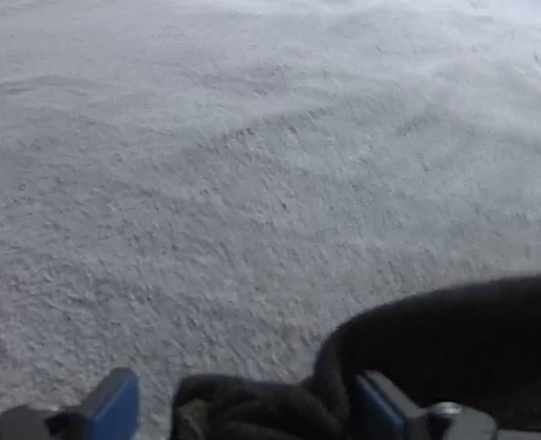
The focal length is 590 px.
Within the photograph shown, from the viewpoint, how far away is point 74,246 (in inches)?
8.79

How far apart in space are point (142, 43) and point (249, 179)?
252mm

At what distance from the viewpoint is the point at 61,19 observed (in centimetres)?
54.6

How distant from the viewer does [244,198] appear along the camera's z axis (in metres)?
0.27

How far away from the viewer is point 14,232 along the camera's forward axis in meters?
0.23

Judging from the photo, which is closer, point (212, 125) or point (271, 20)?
point (212, 125)

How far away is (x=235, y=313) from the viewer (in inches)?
7.89

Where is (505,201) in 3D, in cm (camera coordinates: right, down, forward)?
(12.2, -1.0, 29.0)

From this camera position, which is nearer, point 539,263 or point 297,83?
point 539,263

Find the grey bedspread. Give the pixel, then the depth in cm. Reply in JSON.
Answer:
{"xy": [249, 127], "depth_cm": 33.4}

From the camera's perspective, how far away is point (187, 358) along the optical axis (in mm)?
179

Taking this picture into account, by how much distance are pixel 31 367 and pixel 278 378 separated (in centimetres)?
7.7

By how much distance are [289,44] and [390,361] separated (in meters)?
0.40

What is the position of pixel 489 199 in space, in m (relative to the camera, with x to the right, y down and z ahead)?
(0.113, -0.011, 0.290)

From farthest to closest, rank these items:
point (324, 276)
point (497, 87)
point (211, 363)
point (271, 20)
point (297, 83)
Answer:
1. point (271, 20)
2. point (497, 87)
3. point (297, 83)
4. point (324, 276)
5. point (211, 363)

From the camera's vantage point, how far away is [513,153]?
1.141ft

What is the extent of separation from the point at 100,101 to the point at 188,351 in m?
0.22

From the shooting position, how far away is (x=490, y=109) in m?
0.42
